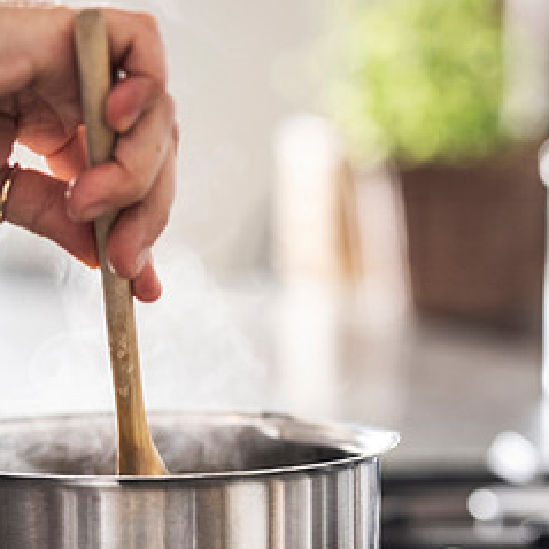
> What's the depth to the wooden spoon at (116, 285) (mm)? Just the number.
1031
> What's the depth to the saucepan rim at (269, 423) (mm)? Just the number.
1071
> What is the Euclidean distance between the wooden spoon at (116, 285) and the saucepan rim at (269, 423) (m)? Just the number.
0.093
